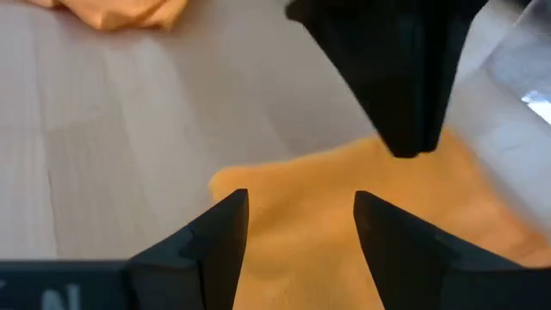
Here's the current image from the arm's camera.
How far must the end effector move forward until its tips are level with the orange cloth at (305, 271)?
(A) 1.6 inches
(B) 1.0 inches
(B) 1.0 inches

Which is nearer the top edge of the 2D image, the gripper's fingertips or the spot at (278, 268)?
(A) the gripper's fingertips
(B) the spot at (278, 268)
(A) the gripper's fingertips

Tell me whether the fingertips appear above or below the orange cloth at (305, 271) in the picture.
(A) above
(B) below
(A) above

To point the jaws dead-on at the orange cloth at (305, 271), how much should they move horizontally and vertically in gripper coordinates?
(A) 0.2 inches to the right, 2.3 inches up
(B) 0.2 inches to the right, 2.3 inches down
(B) 0.2 inches to the right, 2.3 inches down

